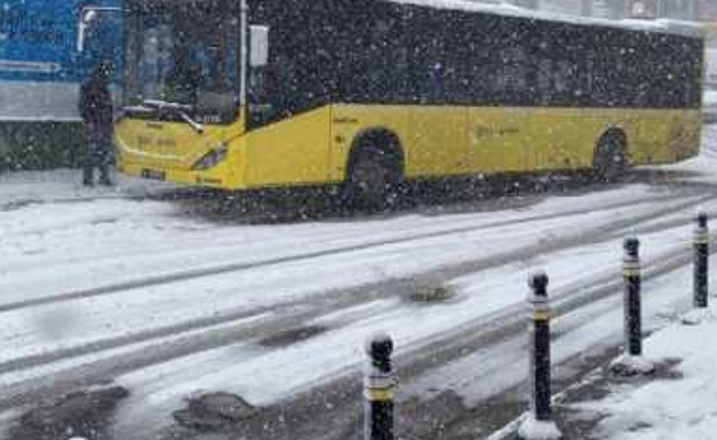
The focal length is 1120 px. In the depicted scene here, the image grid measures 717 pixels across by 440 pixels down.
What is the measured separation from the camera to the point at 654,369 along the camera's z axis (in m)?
7.68

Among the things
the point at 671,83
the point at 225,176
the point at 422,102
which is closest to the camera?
the point at 225,176

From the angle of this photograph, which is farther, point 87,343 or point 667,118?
point 667,118

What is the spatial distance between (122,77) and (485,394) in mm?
10839

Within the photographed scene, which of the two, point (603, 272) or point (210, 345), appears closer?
point (210, 345)

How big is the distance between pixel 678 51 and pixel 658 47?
2.62ft

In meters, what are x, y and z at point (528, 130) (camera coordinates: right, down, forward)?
(3.05, -1.61, 19.95)

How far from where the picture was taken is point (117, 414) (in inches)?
266

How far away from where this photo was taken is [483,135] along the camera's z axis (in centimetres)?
1904

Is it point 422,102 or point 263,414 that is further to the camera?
point 422,102

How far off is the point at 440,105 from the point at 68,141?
19.6ft

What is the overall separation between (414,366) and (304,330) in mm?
1317

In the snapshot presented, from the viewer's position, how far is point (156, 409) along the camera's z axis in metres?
6.88

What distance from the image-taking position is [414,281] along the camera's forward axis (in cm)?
1113

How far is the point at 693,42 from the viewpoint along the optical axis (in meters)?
23.6

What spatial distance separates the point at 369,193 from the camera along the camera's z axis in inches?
668

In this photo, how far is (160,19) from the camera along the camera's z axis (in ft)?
51.8

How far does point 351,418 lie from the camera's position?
6.78 m

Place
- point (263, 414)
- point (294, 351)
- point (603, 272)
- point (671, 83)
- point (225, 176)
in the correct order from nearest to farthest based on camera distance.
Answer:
point (263, 414) → point (294, 351) → point (603, 272) → point (225, 176) → point (671, 83)

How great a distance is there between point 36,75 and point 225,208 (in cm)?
362

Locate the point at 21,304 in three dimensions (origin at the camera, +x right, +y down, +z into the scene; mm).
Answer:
(-2855, 713, 9742)

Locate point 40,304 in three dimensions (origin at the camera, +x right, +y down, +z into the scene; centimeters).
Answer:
(-270, 72, 976)

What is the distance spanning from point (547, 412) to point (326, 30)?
10534 millimetres
